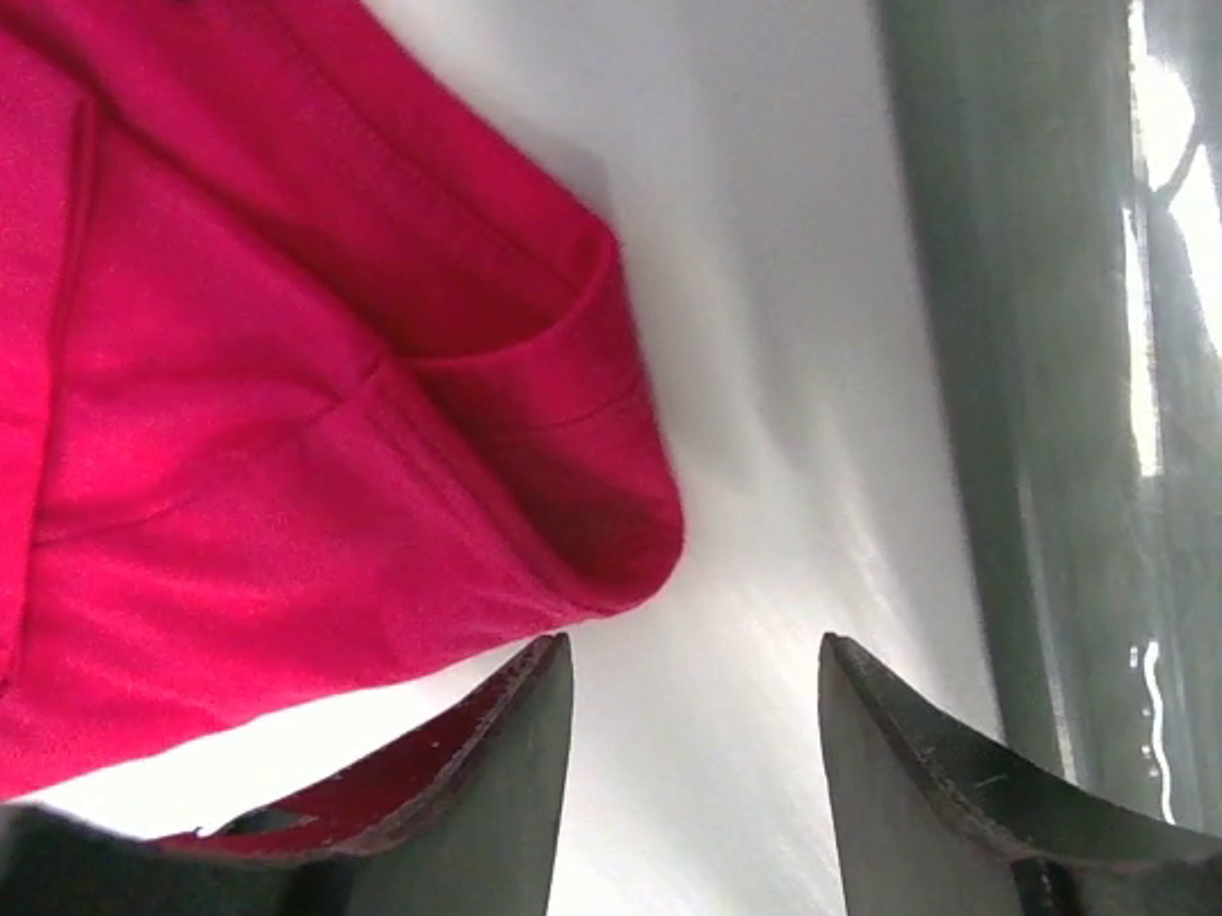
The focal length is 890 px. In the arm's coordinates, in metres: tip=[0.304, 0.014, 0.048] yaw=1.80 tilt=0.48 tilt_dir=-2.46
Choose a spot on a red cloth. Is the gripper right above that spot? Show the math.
Red cloth: at (307, 421)
Spot straight below the gripper: (729, 549)
Error right in the image ≈ -0.084 m
Error up in the image ≈ 0.025 m
Image right, in the arm's axes = (cos(yaw), sin(yaw)) = (cos(1.80), sin(1.80)) = (-0.227, 0.974)
Image up, in the arm's axes = (-sin(yaw), cos(yaw)) = (-0.974, -0.227)
Move = error right · image right + error up · image up = -0.084 · (-0.227, 0.974) + 0.025 · (-0.974, -0.227) = (-0.005, -0.087) m
New position = tip + move = (0.304, 0.014) + (-0.005, -0.087) = (0.299, -0.073) m
Distance to move = √((-0.005)² + (-0.087)²) = 0.087 m
Lined up (within 0.02 m)? 0.087 ≥ 0.02, so no
